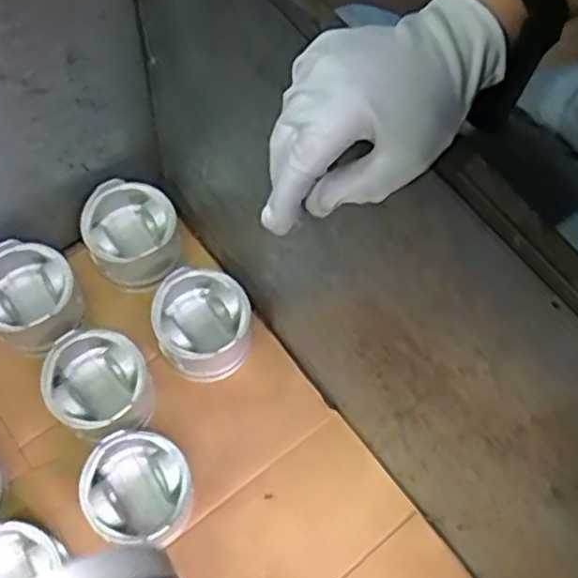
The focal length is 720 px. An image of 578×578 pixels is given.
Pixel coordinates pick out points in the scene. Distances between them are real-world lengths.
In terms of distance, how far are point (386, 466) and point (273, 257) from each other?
0.845 feet

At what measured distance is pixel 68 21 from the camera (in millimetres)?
595

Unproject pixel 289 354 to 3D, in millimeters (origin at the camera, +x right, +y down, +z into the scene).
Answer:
(1, 74, 815)

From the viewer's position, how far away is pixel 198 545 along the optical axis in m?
0.727

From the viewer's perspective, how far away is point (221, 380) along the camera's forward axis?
79.0 centimetres

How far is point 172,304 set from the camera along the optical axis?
79.4 centimetres

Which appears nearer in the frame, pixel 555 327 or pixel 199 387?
pixel 555 327

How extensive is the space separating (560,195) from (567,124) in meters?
0.086

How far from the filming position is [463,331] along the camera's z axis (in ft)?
1.531

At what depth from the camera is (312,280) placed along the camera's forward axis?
65.0 cm

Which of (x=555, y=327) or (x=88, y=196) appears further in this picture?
(x=88, y=196)

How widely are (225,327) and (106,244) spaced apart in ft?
0.519

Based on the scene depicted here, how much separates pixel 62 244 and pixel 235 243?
21.5 centimetres

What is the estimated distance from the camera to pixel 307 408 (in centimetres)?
79.8

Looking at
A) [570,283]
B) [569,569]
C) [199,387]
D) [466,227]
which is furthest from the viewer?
[199,387]

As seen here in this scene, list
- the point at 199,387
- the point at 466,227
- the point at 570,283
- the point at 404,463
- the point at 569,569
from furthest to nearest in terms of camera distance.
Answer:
the point at 199,387 > the point at 404,463 > the point at 569,569 > the point at 466,227 > the point at 570,283

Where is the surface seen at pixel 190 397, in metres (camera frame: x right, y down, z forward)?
(-0.108, 0.118, 0.783)

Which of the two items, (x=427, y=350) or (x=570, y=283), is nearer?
(x=570, y=283)

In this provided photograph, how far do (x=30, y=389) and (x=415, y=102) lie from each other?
58.5 cm

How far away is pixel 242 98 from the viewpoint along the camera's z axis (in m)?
0.538

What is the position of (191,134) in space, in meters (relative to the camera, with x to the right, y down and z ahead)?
(-0.090, -0.144, 0.665)

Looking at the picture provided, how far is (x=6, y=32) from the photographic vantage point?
0.564 meters

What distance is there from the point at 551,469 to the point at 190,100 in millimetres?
410
